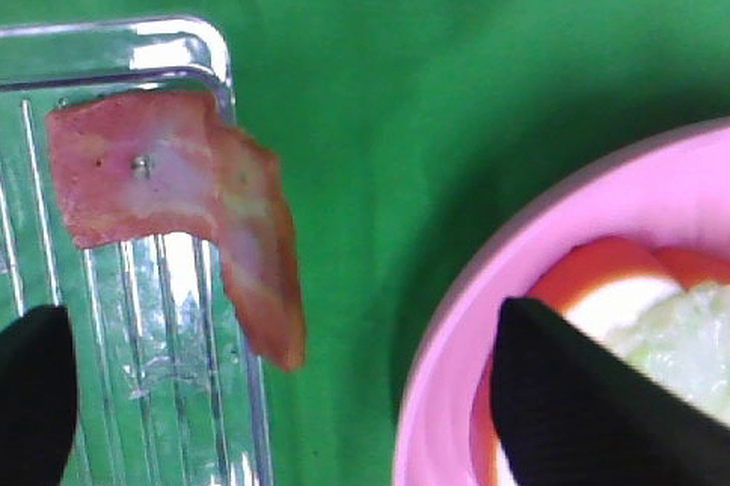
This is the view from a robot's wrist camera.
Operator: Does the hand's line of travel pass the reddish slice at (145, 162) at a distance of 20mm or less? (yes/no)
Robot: No.
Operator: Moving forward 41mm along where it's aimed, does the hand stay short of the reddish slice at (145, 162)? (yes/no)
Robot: Yes.
